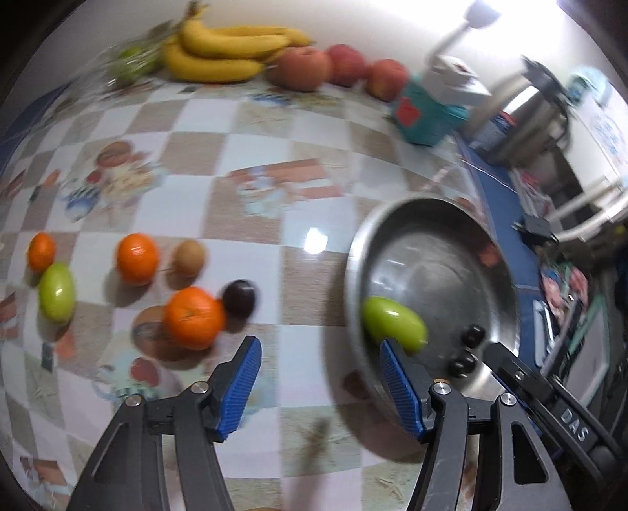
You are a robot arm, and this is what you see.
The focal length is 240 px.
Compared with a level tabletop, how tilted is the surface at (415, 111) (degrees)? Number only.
87
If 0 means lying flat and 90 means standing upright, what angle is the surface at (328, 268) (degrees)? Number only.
0
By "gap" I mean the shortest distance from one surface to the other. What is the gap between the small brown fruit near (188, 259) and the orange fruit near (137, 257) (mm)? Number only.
11
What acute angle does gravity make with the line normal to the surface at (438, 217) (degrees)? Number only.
52
